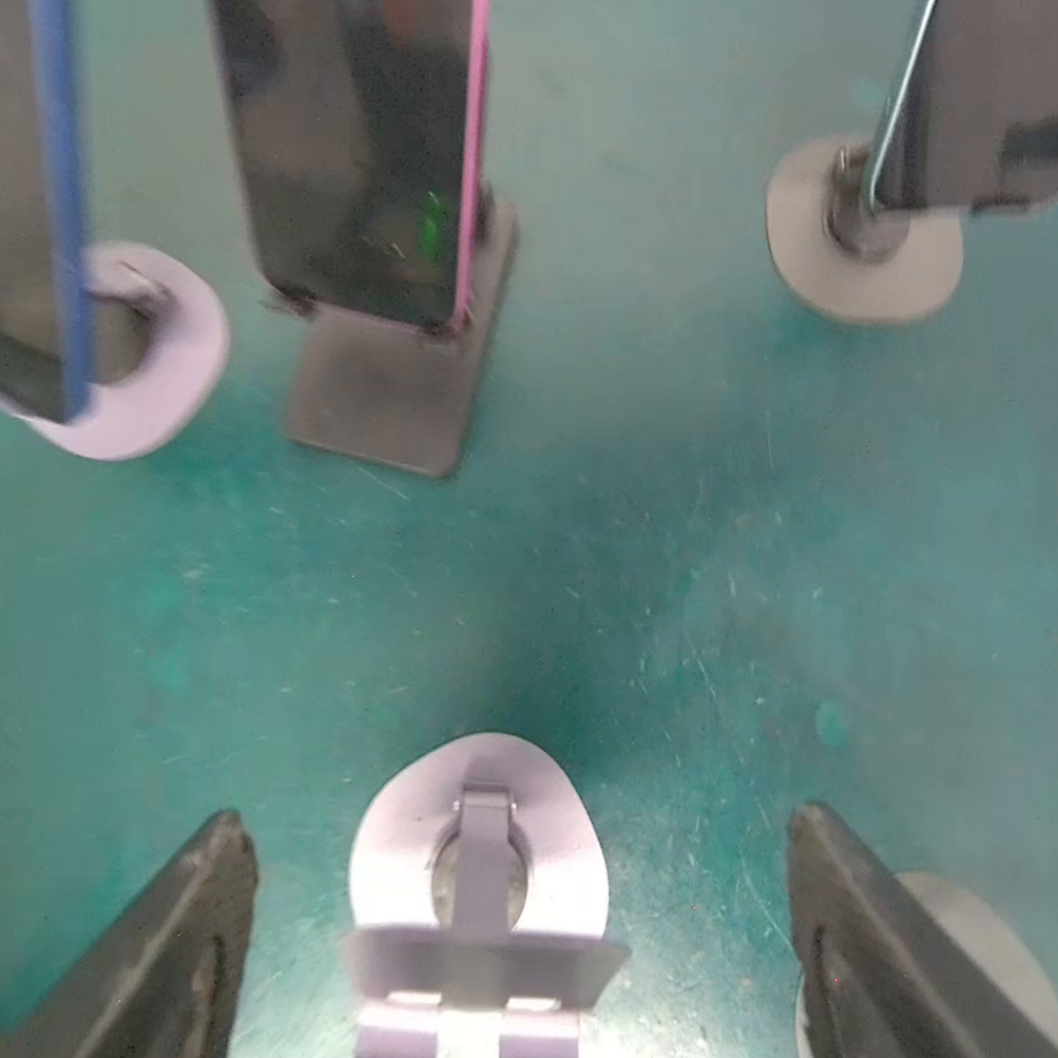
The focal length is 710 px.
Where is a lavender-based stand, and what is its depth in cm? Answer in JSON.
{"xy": [403, 821], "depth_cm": 24.9}
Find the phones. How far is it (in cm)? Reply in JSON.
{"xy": [350, 72], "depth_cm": 19.4}
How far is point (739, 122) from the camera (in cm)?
32.7
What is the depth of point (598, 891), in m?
0.243
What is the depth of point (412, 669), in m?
0.264
